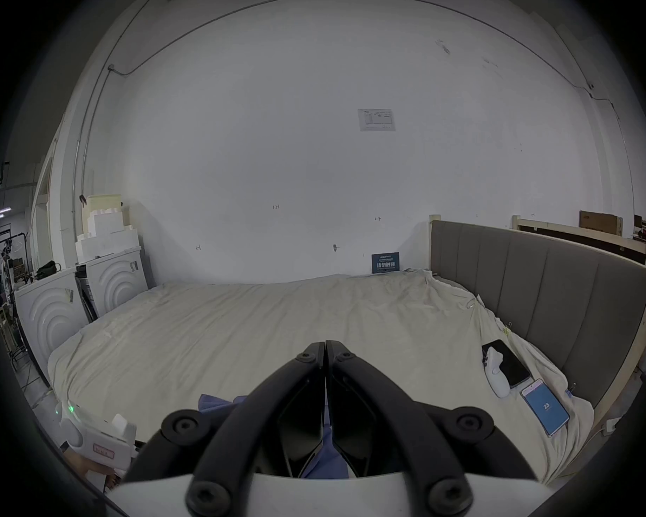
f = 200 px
### Which one's nearer, the surface at (166, 344) or the surface at (307, 176)? Reply in plain English.
The surface at (166, 344) is closer to the camera.

### When you look at this picture and think about how far things are from the camera, which would you say is nearer, the surface at (265, 127) or the surface at (293, 341)? Reply in plain English.
The surface at (293, 341) is closest.

### What's the camera depth reading for the surface at (299, 240), in cm? Reply in plain English.
The surface at (299, 240) sits about 121.1 cm away.

### Using depth, how far is the surface at (307, 176) from the surface at (448, 317), in cm? Reply in plain English.
Roughly 102.1 cm.

### Depth order question: does the surface at (448, 317) come after the surface at (222, 268) going away from the camera? Yes or no?
no

### Between the surface at (299, 240) and the surface at (222, 268), how far is it, in cm? Reply in plain English.
The distance is about 59.3 cm.

